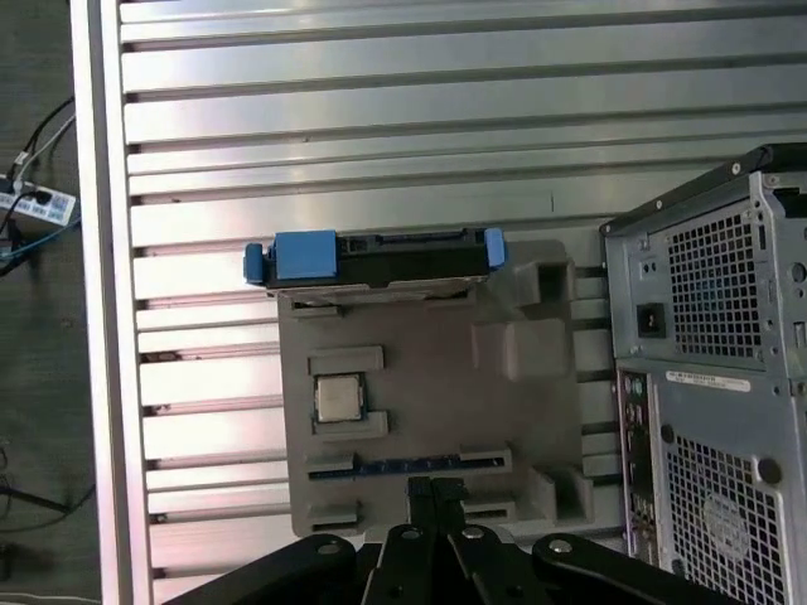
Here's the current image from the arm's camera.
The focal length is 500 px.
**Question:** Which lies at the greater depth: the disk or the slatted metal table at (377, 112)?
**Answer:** The slatted metal table

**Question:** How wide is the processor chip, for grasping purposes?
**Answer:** 34 mm

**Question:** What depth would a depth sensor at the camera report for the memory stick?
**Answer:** 358 mm

